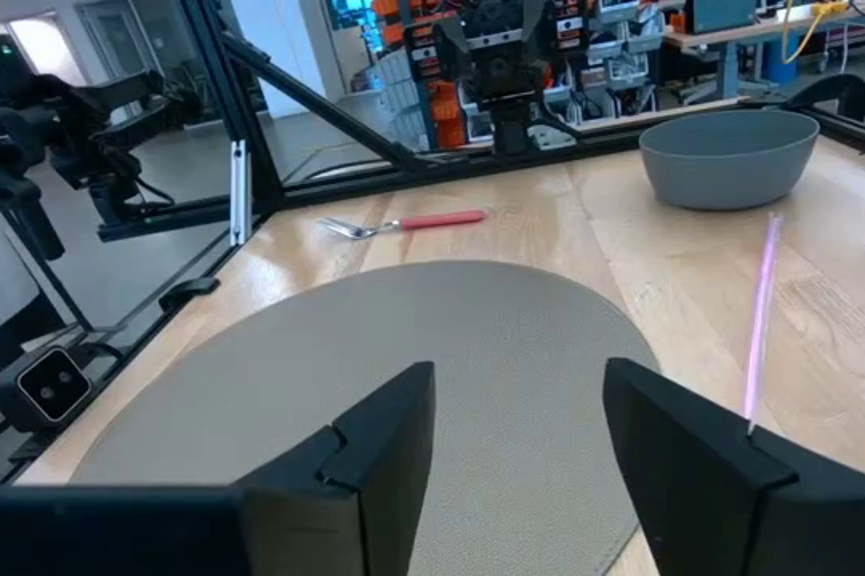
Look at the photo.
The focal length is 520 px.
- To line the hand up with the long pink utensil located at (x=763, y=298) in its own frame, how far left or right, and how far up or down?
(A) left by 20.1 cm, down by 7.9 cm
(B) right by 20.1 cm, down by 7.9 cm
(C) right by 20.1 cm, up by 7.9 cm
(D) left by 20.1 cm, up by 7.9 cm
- B
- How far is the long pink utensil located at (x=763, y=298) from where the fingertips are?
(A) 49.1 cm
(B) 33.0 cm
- B
